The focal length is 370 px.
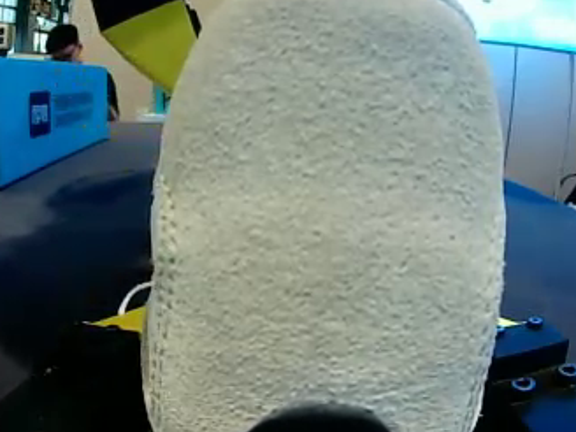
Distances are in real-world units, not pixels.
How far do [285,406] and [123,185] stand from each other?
1.225 ft

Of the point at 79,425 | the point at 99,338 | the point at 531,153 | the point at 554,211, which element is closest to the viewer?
the point at 79,425

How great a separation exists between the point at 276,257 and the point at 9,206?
1.130 feet

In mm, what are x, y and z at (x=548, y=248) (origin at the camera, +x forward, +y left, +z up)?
(248, -210, -34)

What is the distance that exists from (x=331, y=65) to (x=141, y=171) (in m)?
0.431

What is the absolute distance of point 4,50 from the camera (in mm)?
2530

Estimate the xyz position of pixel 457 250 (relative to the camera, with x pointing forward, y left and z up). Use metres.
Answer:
(0.052, -0.025, -0.006)

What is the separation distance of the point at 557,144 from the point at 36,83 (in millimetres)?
2868

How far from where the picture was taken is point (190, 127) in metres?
0.053

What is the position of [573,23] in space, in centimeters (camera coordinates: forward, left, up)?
(124.5, -142.1, 89.7)

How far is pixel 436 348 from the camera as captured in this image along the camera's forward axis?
0.051m

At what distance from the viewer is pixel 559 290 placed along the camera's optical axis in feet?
0.618

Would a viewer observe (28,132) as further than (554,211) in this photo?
Yes

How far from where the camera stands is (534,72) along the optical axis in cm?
198.7

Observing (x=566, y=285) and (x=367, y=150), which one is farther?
(x=566, y=285)

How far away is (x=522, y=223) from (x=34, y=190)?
48.9 centimetres

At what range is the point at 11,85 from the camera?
0.306 metres

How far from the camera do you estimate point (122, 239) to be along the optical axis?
0.816 ft

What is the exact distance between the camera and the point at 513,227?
0.964ft

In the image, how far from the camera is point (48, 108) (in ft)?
1.324

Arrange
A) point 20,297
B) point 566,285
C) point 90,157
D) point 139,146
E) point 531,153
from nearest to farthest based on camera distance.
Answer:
point 20,297, point 566,285, point 90,157, point 139,146, point 531,153

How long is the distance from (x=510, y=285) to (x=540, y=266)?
0.153 ft
